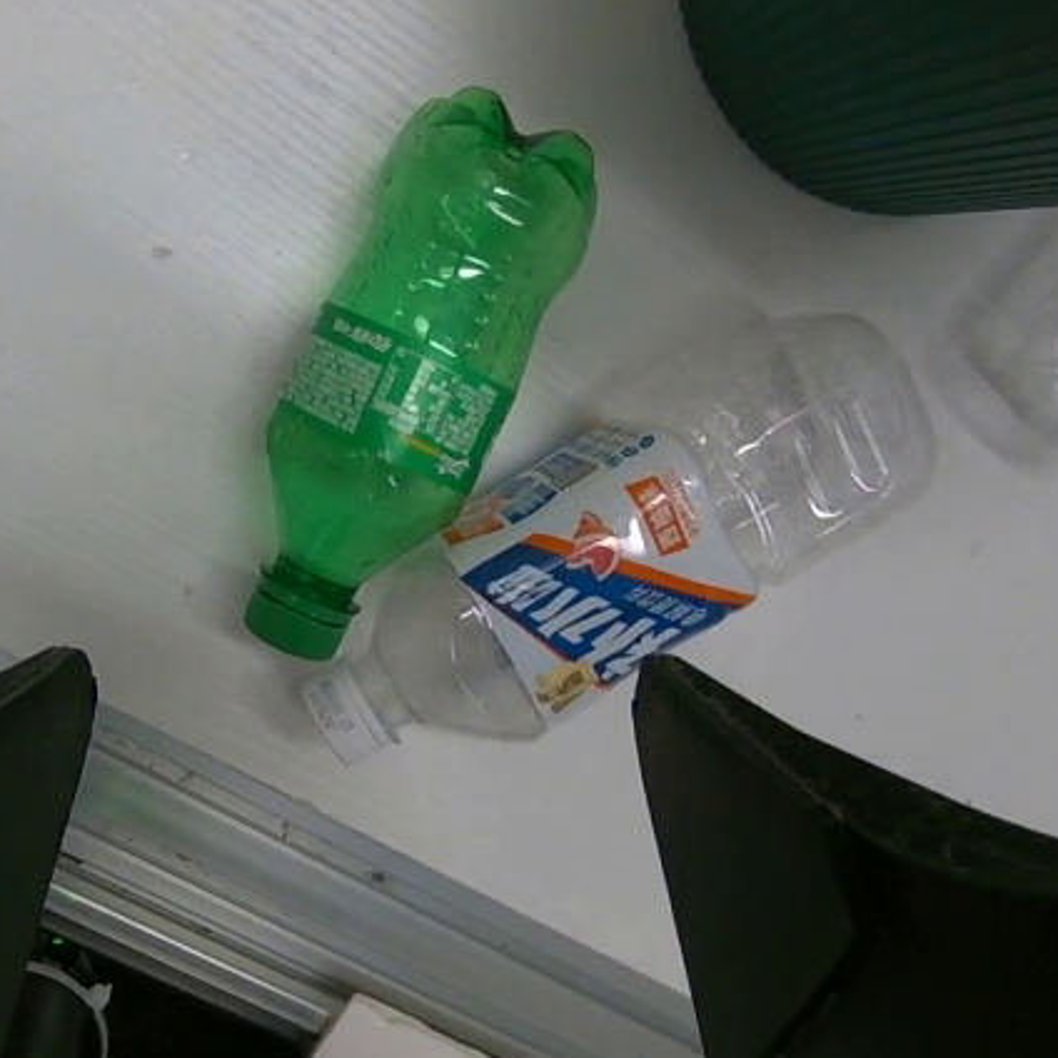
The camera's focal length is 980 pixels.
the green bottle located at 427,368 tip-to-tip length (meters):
0.155
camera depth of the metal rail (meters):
0.343
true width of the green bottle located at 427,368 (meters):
0.058
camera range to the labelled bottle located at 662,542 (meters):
0.268
